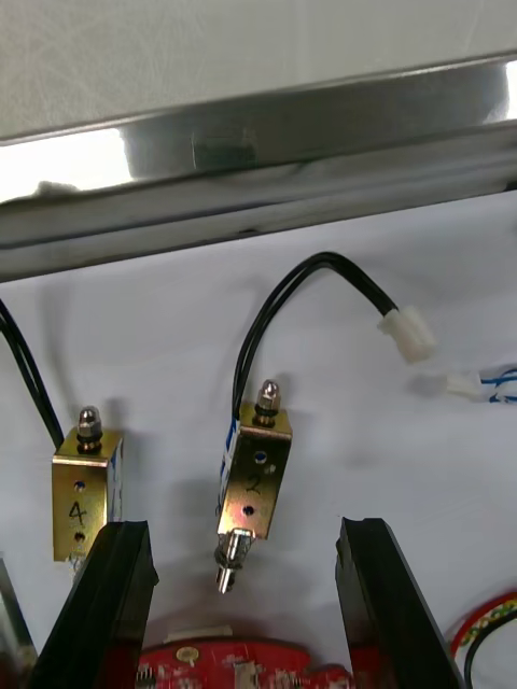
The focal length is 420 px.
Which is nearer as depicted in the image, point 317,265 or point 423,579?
point 317,265

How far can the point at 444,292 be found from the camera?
110 millimetres

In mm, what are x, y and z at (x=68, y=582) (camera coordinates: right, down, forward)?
(-53, 73, 123)

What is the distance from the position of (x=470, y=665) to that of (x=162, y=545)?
4.21 inches

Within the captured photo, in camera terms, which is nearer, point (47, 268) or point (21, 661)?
point (47, 268)

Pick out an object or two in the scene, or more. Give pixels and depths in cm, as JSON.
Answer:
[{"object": "metal tray", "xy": [259, 150], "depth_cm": 7.1}]

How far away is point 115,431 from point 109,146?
0.233 ft

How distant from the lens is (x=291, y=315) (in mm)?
109

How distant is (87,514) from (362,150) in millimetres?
99

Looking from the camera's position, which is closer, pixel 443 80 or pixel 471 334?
pixel 443 80

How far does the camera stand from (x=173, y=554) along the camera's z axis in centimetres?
12.2

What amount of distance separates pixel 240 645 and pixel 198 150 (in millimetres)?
123

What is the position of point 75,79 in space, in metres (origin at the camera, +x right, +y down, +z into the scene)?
(-0.039, -0.058, 0.096)

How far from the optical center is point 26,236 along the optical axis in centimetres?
8.5

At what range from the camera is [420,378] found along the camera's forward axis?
11.5cm

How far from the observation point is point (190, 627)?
0.423ft

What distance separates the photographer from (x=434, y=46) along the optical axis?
99 mm

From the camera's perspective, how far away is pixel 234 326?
0.11 metres
